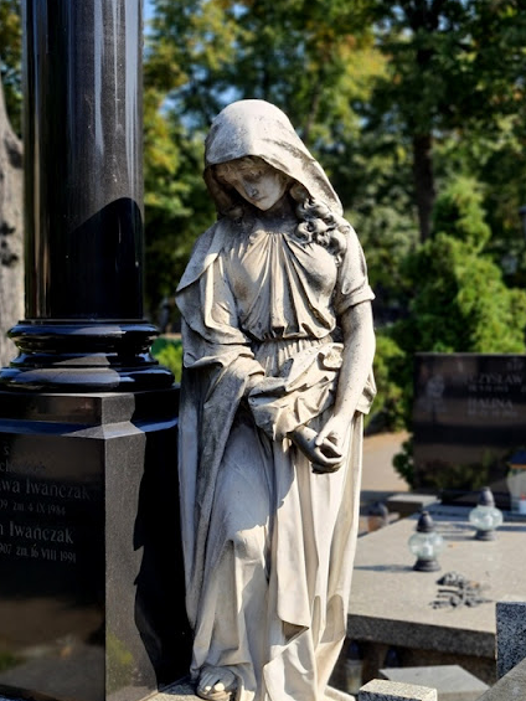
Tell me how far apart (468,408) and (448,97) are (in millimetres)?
9565

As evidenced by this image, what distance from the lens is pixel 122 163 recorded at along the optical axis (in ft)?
14.6

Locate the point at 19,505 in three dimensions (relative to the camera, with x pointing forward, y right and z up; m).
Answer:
(4.23, -1.01, -0.64)

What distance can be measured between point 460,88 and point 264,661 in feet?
53.7

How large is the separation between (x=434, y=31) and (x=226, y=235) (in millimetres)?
16255

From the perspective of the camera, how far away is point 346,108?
3113 cm

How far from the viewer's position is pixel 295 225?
14.4 feet

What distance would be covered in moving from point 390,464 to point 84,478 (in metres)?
12.7

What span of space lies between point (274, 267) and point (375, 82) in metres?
18.5

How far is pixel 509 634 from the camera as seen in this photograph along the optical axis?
472 cm

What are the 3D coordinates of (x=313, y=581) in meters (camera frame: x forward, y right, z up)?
(4.17, 0.21, -0.94)

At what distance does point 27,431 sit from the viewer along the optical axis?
165 inches

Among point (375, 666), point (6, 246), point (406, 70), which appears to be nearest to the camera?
point (375, 666)

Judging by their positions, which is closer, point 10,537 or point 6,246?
point 10,537

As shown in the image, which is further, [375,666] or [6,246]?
[6,246]

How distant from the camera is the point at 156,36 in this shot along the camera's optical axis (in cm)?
2902

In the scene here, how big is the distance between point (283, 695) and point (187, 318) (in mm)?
1591

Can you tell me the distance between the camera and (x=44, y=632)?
413 cm

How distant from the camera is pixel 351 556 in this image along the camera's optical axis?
14.1 ft

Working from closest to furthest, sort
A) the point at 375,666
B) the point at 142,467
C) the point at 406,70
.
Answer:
the point at 142,467, the point at 375,666, the point at 406,70

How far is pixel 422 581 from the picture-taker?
7.29 metres

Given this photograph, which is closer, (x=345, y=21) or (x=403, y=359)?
(x=403, y=359)

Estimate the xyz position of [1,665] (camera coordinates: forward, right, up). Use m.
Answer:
(4.26, -1.08, -1.31)
